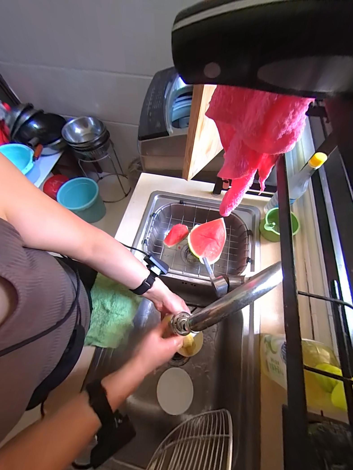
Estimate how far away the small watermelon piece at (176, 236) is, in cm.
62.3
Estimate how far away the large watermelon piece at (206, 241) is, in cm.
57.7
